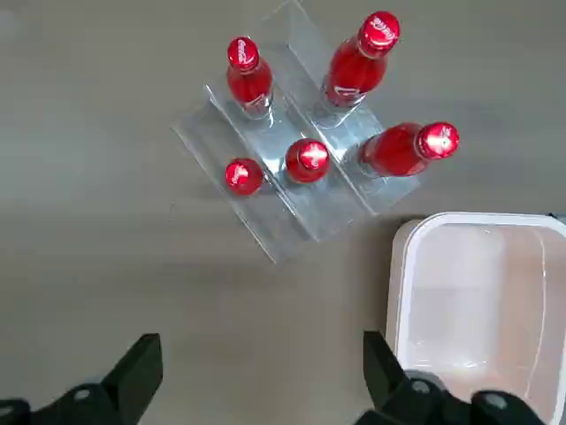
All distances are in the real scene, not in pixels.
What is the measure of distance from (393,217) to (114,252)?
1.626ft

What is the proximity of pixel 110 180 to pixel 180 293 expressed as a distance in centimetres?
23.3

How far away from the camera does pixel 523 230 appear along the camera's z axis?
1.696 feet

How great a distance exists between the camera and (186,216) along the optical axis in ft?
1.960

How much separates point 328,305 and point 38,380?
549mm

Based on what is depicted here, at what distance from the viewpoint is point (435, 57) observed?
0.569 m

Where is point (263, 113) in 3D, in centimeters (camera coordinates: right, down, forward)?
(-2.7, -13.7, 46.7)

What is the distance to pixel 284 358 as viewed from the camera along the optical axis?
618 mm

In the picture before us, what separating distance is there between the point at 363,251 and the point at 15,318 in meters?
0.637

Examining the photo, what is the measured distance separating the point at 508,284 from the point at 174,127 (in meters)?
0.628

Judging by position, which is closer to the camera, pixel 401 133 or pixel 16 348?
pixel 401 133

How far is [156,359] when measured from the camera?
0.133 metres

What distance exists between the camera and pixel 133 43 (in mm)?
571

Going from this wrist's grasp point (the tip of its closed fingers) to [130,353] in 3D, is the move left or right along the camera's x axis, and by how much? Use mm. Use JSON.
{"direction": "left", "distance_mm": 46}

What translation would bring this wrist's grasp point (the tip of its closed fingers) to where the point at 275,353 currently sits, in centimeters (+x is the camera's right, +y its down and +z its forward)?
(-0.7, 19.8, 46.2)

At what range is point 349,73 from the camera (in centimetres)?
31.1

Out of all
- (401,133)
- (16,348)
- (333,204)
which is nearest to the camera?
(401,133)

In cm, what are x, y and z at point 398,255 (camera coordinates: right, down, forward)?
(17.2, 6.3, 51.6)

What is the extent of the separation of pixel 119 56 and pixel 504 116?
659 mm

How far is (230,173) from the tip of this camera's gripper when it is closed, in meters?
0.251

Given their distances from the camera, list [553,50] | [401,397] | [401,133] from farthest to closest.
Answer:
[553,50], [401,133], [401,397]

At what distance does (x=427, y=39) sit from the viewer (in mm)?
566

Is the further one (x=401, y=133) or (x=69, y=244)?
(x=69, y=244)

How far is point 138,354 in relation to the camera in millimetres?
119

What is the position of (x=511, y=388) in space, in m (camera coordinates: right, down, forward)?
(0.380, 0.291, 0.568)

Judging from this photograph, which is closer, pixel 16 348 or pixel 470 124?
pixel 470 124

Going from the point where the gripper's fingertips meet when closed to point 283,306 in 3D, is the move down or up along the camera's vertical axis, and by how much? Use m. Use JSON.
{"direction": "down", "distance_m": 0.111}
